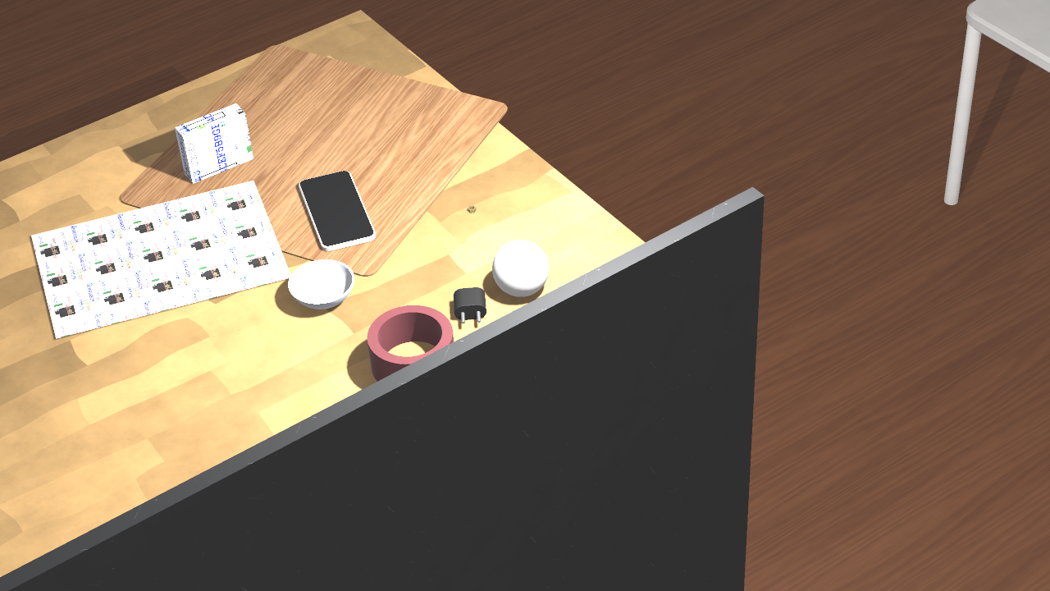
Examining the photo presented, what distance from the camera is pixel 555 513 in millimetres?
2227

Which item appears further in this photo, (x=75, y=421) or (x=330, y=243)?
(x=330, y=243)

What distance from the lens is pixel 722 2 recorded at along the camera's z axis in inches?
173.15

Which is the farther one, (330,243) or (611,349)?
(330,243)

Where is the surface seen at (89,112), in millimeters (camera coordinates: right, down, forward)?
(-967, -406, 4189)

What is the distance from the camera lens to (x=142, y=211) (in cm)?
247.6

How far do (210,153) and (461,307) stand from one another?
17.86 inches

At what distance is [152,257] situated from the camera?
7.895 feet

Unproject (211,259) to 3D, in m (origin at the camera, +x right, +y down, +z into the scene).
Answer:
(-0.399, -0.045, 2.397)

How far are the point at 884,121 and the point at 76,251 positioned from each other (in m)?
2.12

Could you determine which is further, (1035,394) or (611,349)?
(1035,394)

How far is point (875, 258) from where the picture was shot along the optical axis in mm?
3710

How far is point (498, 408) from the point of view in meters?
2.05

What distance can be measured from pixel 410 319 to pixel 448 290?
0.11m

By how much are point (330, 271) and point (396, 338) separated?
151 mm

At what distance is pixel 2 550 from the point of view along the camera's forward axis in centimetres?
205.6

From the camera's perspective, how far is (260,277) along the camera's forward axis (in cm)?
236.8
